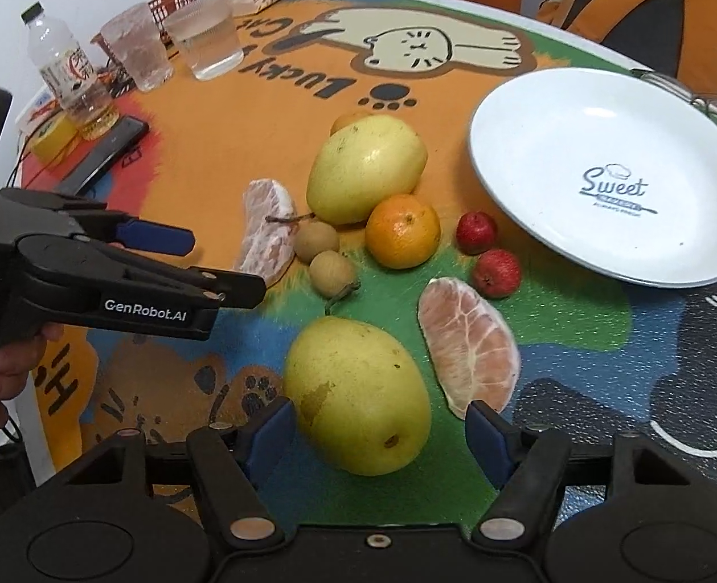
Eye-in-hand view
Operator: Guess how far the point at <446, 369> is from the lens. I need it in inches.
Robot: ~8.0 in
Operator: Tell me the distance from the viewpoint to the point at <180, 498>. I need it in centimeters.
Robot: ~19.1 cm
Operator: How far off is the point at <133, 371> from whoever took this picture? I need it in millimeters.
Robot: ~256 mm
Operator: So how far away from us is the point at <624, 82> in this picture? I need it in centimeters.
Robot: ~25.5 cm
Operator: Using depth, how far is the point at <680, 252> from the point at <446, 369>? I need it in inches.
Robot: ~6.5 in
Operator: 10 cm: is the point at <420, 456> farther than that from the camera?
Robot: yes
